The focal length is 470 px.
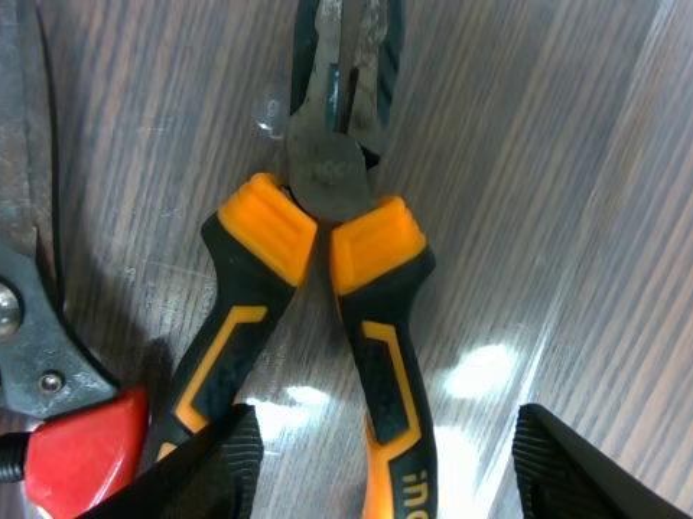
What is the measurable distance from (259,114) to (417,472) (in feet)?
0.273

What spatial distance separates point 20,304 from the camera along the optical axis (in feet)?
0.318

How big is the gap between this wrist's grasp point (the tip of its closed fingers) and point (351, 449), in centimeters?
3.2

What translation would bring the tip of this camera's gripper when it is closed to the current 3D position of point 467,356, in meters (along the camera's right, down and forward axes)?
(0.023, -0.009, 0.023)

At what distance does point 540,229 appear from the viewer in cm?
11.0

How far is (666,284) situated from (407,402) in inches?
3.06

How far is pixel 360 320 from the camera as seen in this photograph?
0.092 m

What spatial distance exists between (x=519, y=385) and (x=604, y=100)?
0.074 metres

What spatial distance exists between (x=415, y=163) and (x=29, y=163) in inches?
3.00

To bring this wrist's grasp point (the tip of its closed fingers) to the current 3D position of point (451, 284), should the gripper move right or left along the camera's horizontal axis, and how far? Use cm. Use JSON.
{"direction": "right", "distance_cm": 1.7}

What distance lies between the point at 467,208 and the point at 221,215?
55 millimetres

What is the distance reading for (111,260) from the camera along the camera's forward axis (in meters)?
0.107

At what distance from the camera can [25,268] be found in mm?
96

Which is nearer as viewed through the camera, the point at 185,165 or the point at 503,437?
the point at 185,165

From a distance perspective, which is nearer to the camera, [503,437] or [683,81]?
[683,81]

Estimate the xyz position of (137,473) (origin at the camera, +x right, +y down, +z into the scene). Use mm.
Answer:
(-43, 45, 102)

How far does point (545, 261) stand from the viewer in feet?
0.369

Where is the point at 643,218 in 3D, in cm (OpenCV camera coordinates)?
(7.4, -1.0, 11.1)

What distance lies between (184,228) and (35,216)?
27 millimetres

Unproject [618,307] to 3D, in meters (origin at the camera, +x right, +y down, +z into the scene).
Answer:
(0.072, 0.013, 0.117)

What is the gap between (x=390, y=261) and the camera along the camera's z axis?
89 millimetres

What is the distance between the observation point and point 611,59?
100 mm

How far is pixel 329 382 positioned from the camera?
117 mm

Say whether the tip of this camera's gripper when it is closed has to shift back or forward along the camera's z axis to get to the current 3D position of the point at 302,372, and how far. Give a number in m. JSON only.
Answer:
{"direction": "forward", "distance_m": 0.022}

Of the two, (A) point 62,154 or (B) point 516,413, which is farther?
(B) point 516,413
